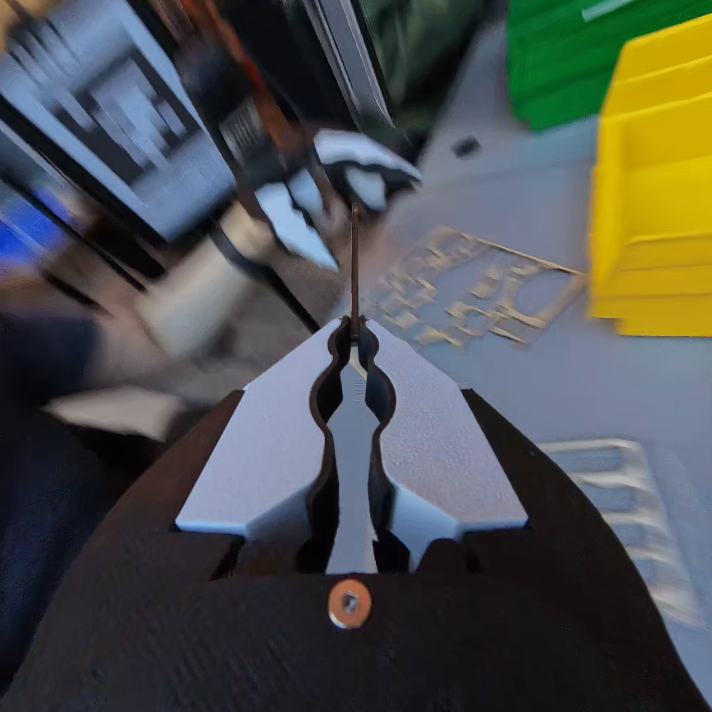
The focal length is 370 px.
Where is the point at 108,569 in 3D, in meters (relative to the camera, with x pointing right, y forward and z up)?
(-0.039, 0.058, -0.034)

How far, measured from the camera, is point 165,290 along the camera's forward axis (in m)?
0.495

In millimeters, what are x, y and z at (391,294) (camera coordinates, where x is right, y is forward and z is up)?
(37, 382, 66)

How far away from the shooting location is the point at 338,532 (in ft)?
0.891

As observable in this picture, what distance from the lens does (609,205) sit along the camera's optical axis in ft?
0.847

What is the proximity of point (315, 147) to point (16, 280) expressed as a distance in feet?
6.922

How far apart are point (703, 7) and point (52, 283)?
218.9 cm

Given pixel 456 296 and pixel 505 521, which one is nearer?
pixel 505 521

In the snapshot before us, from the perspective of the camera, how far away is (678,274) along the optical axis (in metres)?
0.192

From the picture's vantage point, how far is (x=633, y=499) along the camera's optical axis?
0.207 m

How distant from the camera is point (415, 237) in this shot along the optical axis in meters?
0.420

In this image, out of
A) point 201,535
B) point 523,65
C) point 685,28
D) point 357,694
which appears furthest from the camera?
point 523,65

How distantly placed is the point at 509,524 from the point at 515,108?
494 millimetres

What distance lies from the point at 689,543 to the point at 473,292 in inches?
8.80

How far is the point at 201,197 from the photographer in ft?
2.067

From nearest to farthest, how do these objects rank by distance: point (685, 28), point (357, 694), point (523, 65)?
1. point (357, 694)
2. point (685, 28)
3. point (523, 65)

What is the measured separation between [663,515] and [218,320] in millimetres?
489

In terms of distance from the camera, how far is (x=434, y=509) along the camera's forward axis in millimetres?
67

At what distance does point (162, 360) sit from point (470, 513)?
1.679 feet

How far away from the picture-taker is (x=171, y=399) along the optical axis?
1.838ft

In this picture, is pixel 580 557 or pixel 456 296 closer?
pixel 580 557

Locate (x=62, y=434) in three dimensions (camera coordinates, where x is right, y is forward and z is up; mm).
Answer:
(-325, 406, -86)

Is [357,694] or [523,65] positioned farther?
[523,65]
